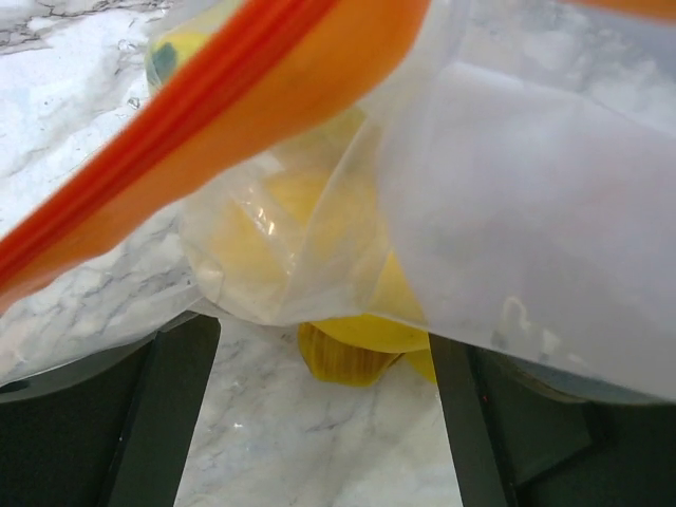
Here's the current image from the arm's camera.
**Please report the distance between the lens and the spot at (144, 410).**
9.3 cm.

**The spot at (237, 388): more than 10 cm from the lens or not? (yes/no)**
Yes.

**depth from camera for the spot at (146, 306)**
21.6 cm.

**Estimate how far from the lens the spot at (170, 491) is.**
10.7 cm.

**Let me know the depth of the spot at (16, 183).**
22.1 cm.

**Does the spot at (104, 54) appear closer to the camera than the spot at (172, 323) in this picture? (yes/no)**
No.

